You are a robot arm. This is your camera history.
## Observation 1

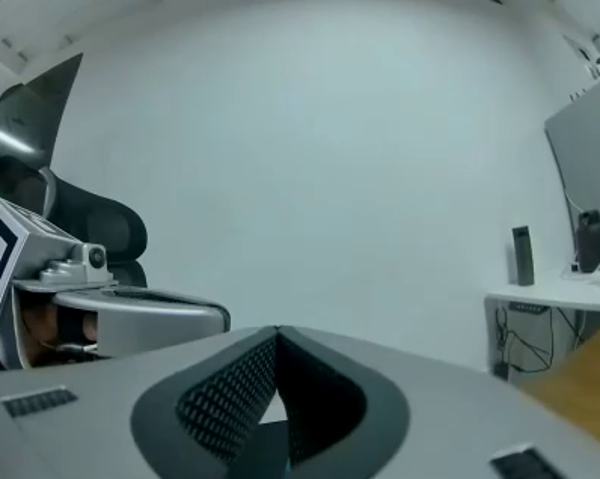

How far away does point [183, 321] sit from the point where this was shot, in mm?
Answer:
115mm.
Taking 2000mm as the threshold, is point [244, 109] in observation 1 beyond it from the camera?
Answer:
No.
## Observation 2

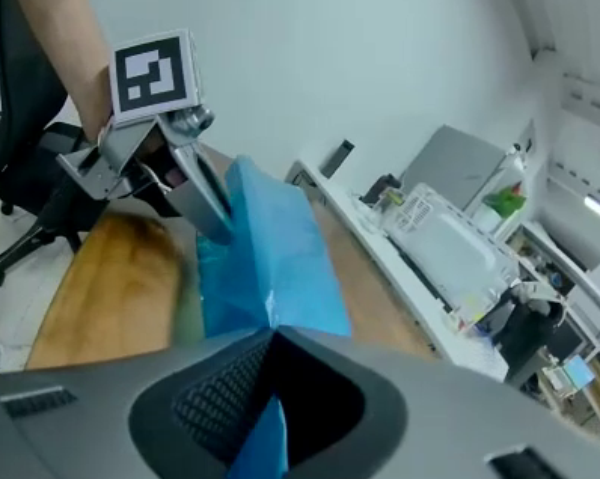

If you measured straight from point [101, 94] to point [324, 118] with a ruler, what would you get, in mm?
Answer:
1109mm.
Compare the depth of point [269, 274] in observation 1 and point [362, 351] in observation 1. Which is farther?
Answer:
Point [269, 274] in observation 1.
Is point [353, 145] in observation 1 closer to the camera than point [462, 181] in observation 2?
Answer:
Yes.
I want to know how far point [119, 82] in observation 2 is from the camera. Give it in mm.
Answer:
107mm.
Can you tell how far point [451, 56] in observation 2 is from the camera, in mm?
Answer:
975mm.
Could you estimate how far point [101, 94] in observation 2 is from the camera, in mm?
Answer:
118mm.
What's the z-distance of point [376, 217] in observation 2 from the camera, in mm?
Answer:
771mm.
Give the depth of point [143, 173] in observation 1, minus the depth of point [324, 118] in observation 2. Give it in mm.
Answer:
-262mm.
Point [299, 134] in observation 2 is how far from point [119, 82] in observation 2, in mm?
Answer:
1072mm.
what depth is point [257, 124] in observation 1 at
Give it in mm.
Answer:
813mm.
